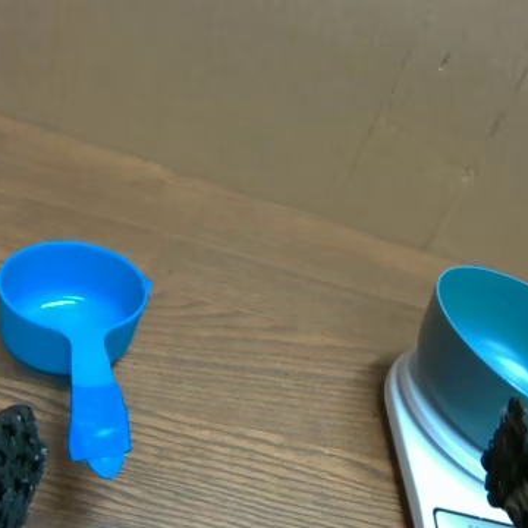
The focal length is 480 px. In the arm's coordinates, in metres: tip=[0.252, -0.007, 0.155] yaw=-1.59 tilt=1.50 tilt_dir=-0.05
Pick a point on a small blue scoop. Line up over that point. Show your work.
Small blue scoop: pixel (74, 291)
Spot straight below the gripper: below the image
Gap right in the image ≈ -0.092 m
Gap up in the image ≈ 0.208 m
Image right, in the arm's axes = (cos(yaw), sin(yaw)) = (cos(-1.59), sin(-1.59)) = (-0.019, -1.000)
Image up, in the arm's axes = (-sin(yaw), cos(yaw)) = (1.000, -0.019)
Move = gap right × image right + gap up × image up = -0.092 × (-0.019, -1.000) + 0.208 × (1.000, -0.019) = (0.210, 0.088) m
New position = tip + move = (0.252, -0.007) + (0.210, 0.088) = (0.462, 0.081) m
Length of the move = √(0.210² + 0.088²) = 0.228 m
Lined up already (within 0.02 m)? 0.228 ≥ 0.02, so no
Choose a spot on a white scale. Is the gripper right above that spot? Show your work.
White scale: pixel (439, 456)
Spot straight below the gripper: below the image
Gap right in the image ≈ 0.169 m
Gap up in the image ≈ 0.140 m
Image right, in the arm's axes = (cos(yaw), sin(yaw)) = (cos(-1.59), sin(-1.59)) = (-0.019, -1.000)
Image up, in the arm's axes = (-sin(yaw), cos(yaw)) = (1.000, -0.019)
Move = gap right × image right + gap up × image up = 0.169 × (-0.019, -1.000) + 0.140 × (1.000, -0.019) = (0.137, -0.172) m
New position = tip + move = (0.252, -0.007) + (0.137, -0.172) = (0.389, -0.179) m
Length of the move = √(0.137² + (-0.172)²) = 0.220 m
Lined up (within 0.02 m)? 0.220 ≥ 0.02, so no
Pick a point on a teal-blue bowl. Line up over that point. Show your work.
Teal-blue bowl: pixel (511, 343)
Spot straight below the gripper: below the image
Gap right in the image ≈ 0.253 m
Gap up in the image ≈ 0.248 m
Image right, in the arm's axes = (cos(yaw), sin(yaw)) = (cos(-1.59), sin(-1.59)) = (-0.019, -1.000)
Image up, in the arm's axes = (-sin(yaw), cos(yaw)) = (1.000, -0.019)
Move = gap right × image right + gap up × image up = 0.253 × (-0.019, -1.000) + 0.248 × (1.000, -0.019) = (0.243, -0.258) m
New position = tip + move = (0.252, -0.007) + (0.243, -0.258) = (0.495, -0.265) m
Length of the move = √(0.243² + (-0.258)²) = 0.354 m
Lined up already (within 0.02 m)? 0.354 ≥ 0.02, so no
